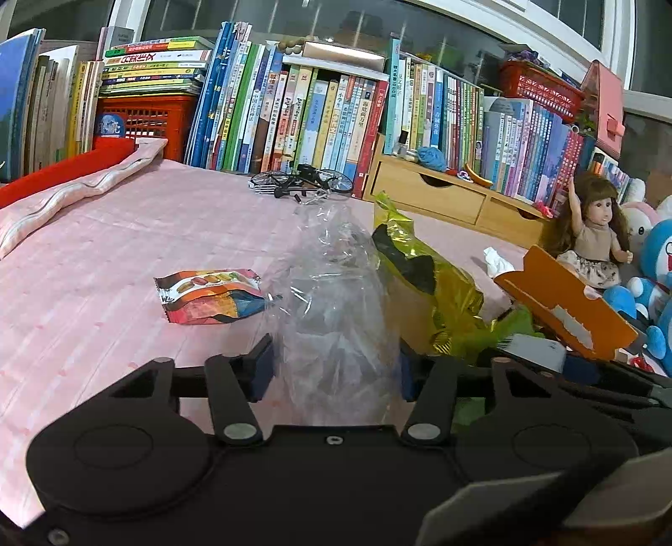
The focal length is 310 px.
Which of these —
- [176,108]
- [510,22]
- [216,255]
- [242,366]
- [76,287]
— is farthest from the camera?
[510,22]

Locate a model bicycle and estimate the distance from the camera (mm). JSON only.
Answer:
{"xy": [303, 181], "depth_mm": 523}

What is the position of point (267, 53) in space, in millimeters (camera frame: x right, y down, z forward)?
(-125, -399, 486)

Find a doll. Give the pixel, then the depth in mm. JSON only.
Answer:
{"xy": [597, 235], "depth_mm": 494}

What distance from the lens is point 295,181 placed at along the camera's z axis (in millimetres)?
518

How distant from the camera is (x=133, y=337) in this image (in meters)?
0.173

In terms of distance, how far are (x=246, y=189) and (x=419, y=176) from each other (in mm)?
326

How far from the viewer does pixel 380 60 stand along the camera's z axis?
51.6cm

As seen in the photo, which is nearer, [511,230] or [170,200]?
[170,200]

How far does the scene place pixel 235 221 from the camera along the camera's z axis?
1.179 feet

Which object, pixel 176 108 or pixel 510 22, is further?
pixel 510 22

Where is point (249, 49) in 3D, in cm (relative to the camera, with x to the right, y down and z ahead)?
(-15.7, -40.1, 47.0)

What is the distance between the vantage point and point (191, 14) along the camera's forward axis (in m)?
0.630

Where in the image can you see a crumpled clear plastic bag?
(336, 294)

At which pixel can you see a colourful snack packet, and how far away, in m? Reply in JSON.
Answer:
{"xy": [210, 296], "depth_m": 0.202}

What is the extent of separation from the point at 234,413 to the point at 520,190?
2.408ft

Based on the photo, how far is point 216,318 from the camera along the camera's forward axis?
0.661 ft

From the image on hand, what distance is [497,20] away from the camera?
540 mm

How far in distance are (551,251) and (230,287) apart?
27.26 inches

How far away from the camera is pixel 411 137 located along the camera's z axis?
596mm

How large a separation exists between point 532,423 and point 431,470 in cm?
2.8
